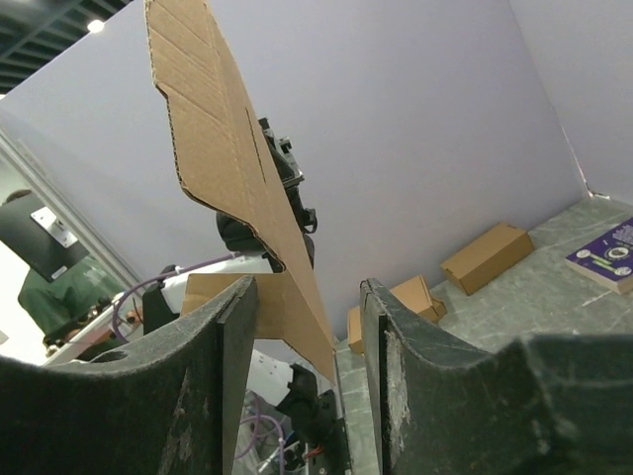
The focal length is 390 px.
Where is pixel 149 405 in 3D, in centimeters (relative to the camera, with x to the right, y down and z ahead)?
(-2.8, 2.7, 6.1)

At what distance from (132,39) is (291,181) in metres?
0.54

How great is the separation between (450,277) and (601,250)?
0.30 metres

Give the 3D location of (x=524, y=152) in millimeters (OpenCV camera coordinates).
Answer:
(465, -190, 895)

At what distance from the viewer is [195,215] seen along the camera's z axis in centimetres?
88.7

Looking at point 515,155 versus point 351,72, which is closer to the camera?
point 351,72

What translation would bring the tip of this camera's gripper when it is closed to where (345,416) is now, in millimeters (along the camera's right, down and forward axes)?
(47, 346, 625)

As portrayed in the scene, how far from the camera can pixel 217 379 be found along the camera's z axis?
0.321ft

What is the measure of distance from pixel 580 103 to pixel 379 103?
0.40 m

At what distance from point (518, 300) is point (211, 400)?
0.80 meters

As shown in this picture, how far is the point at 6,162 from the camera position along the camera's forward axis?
80.3 centimetres

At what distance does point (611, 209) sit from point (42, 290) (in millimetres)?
1760

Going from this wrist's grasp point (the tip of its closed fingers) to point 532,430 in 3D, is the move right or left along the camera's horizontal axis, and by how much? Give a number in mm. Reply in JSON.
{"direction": "right", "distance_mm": 22}

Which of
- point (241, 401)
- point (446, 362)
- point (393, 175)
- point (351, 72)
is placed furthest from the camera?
point (393, 175)

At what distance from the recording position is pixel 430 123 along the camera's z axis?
0.86 m

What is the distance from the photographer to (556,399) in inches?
1.22

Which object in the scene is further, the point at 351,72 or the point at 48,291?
the point at 48,291

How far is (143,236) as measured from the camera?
35.21 inches

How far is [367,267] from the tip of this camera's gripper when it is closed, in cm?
82.6

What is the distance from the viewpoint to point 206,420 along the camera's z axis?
8.8 cm

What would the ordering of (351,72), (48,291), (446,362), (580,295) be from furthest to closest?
(48,291) → (351,72) → (580,295) → (446,362)

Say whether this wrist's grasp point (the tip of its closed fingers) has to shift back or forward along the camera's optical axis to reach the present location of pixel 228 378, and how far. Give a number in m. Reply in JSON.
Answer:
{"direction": "back", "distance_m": 0.042}

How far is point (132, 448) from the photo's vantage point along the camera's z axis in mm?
60

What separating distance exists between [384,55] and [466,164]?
0.31m

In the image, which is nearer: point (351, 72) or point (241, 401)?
point (241, 401)

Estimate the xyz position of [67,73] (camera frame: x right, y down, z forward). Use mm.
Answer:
(-515, -323, 772)

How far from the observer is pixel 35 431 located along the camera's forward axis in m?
0.04
